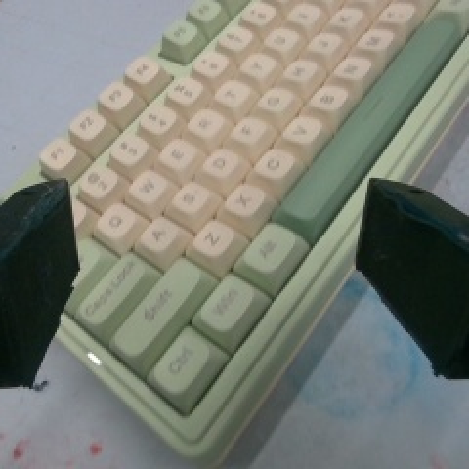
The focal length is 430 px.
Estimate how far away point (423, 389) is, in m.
0.136
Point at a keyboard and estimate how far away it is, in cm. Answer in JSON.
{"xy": [292, 98], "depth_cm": 17.5}
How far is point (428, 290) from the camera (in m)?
0.084
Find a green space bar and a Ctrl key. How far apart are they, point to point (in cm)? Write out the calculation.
Green space bar: at (317, 198), depth ~ 15.0 cm
Ctrl key: at (190, 364), depth ~ 13.1 cm
Gap in the image plane ~ 6.9 cm
Depth gap = 15.0 - 13.1 = 1.9 cm
Total distance = sqrt(gap in the image plane**2 + depth gap**2) = sqrt(6.9**2 + 1.9**2) = 7.2 cm
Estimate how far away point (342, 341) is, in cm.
15.0
